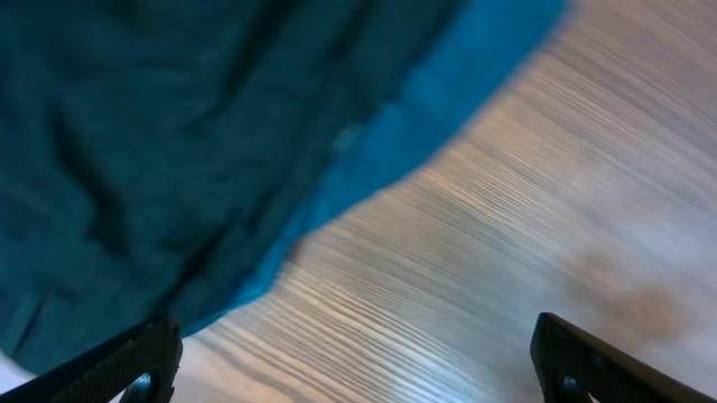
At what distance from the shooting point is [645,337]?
0.362 meters

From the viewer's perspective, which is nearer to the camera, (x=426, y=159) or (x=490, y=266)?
(x=426, y=159)

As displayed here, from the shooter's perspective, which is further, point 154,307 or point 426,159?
point 426,159

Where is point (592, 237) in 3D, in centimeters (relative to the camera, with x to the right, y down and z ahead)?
(21.5, 3.3, 33.3)

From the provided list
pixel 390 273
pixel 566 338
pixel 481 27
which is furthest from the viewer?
pixel 390 273

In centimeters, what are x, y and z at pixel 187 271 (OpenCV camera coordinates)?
(-12.1, 4.9, 25.7)

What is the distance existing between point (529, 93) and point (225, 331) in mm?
340

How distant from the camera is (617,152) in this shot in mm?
316

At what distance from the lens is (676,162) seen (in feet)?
1.053

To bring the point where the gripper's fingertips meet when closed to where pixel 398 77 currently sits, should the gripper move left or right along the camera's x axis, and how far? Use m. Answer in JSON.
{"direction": "right", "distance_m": 0.030}

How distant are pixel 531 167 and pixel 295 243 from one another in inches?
8.50

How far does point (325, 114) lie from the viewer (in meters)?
0.257

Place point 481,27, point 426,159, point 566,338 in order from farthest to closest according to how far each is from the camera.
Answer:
point 426,159 → point 481,27 → point 566,338

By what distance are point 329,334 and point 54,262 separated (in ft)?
0.716

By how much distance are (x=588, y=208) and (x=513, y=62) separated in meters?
0.152

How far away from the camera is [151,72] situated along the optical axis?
0.691ft

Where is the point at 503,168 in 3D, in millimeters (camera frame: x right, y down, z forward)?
(125, -29, 313)

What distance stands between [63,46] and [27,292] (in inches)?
6.07

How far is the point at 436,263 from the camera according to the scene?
1.085ft

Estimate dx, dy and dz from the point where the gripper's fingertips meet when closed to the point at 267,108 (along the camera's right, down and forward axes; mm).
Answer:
(-59, -95, 142)

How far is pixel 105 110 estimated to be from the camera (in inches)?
8.50

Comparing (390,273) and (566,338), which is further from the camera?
(390,273)

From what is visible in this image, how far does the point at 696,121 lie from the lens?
313mm

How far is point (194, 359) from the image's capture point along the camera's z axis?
1.115ft

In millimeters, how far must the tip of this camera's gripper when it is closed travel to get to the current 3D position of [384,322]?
260

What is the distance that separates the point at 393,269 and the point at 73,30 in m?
0.283

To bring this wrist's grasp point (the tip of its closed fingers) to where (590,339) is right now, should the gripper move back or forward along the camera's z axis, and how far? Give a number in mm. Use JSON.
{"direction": "back", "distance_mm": 19}
